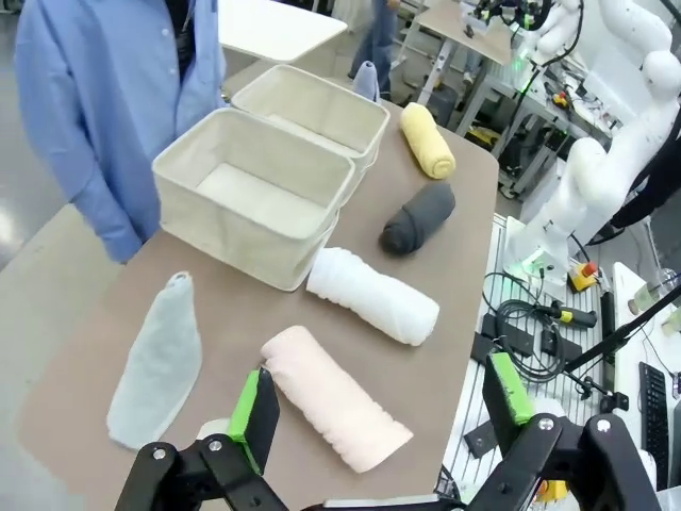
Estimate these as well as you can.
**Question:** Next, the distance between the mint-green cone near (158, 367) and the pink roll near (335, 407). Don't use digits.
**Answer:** twenty-two centimetres

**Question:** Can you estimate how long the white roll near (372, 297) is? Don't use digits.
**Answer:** twenty-one centimetres

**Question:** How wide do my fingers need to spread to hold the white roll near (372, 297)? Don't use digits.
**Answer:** eight centimetres

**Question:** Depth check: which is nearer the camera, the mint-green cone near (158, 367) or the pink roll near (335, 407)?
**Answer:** the mint-green cone

